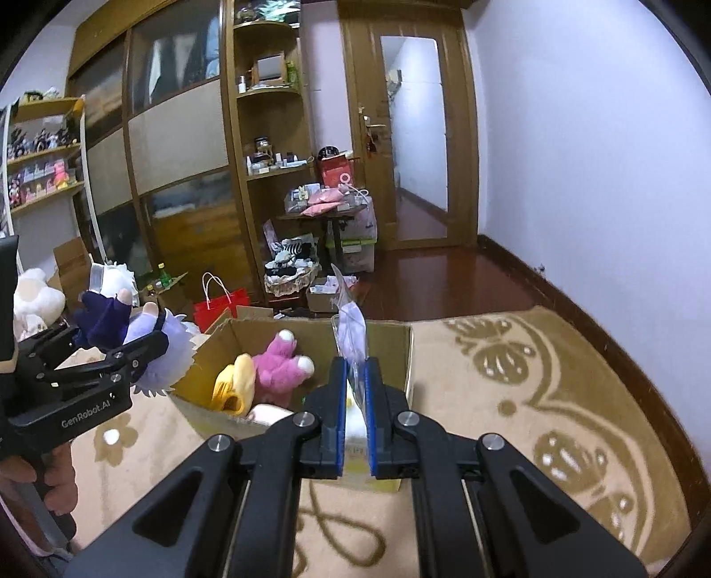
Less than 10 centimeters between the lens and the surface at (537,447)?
nope
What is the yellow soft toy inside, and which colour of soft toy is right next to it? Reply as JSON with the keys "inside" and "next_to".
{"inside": "open box", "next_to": "pink"}
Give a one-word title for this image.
Toys
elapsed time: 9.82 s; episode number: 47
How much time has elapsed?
9.82 s
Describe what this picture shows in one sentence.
A gripper reaches toward an open box of soft toys on a beige patterned surface, while a second, hand-held gripper is at the left of a room with wooden cabinets and a door.
